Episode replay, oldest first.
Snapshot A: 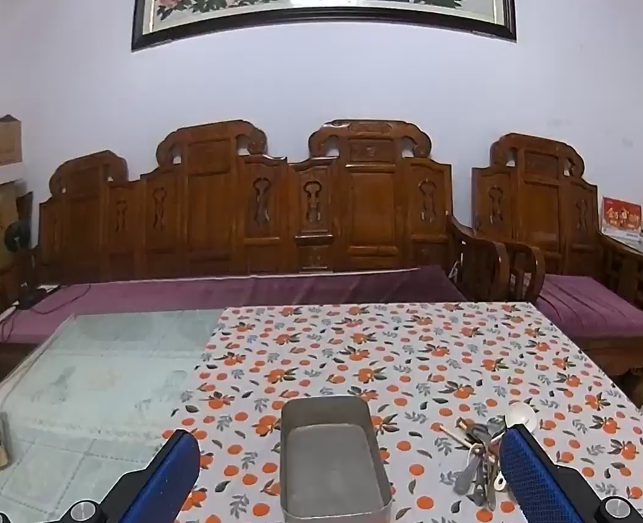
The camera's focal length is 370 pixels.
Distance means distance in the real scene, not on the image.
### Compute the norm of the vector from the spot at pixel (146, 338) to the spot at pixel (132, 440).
That's roughly 14.3 in.

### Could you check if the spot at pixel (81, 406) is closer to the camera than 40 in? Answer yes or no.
yes

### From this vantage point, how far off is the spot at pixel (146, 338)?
Approximately 32.3 in.

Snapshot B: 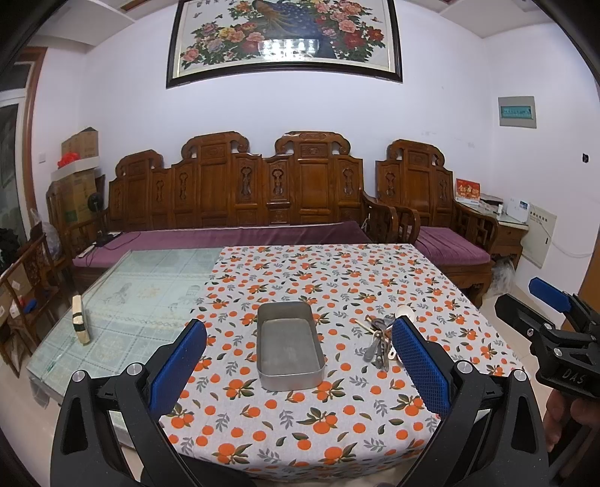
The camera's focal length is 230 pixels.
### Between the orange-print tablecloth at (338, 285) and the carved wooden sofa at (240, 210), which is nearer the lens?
The orange-print tablecloth is closest.

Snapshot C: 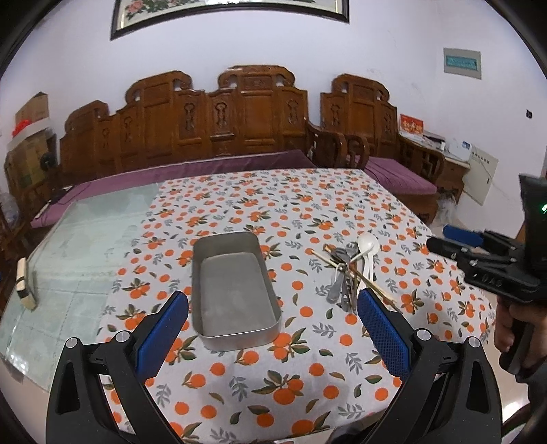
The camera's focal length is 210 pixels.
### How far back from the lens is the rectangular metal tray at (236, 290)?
The camera is 13.9 in from the rectangular metal tray at (236, 290).

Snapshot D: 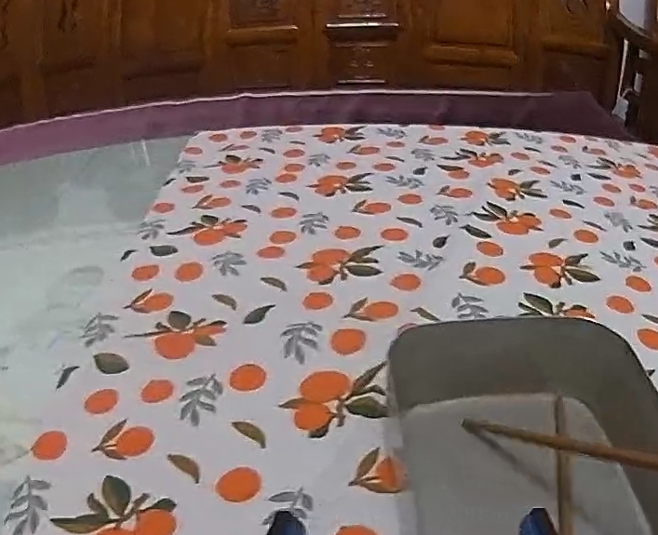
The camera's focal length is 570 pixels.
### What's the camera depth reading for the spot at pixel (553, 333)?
The depth is 10.7 in.

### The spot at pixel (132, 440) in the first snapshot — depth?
Around 19.3 in.

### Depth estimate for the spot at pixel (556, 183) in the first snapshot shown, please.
Somewhere near 59.4 in.

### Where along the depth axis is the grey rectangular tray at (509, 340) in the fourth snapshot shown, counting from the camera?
10.8 in or so.

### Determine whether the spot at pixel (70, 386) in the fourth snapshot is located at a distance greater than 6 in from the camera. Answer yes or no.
yes

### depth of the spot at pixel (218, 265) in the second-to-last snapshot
Roughly 15.7 in from the viewpoint.

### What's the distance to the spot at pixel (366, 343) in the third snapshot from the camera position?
It's about 10.6 in away.

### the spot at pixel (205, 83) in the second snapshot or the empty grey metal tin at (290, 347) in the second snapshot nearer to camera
Pretty sure it's the empty grey metal tin at (290, 347) in the second snapshot.

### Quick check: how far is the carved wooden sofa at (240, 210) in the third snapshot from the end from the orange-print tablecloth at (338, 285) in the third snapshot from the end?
The distance is about 42.2 in.

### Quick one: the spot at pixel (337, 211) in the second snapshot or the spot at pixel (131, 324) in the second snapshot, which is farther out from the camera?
The spot at pixel (337, 211) in the second snapshot is the farther one.

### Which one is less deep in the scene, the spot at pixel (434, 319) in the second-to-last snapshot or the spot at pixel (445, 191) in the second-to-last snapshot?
Should be the spot at pixel (434, 319) in the second-to-last snapshot.

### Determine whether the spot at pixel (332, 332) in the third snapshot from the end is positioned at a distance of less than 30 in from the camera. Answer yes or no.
yes

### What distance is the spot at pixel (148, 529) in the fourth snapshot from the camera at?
It's 9.3 in away.

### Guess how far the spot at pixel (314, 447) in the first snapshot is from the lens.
Roughly 18.6 in.

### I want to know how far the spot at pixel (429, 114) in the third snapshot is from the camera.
It's roughly 52.2 in from the lens.

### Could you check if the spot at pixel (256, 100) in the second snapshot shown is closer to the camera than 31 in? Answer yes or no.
no

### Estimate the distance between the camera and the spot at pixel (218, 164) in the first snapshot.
The camera is 62.4 in from the spot at pixel (218, 164) in the first snapshot.

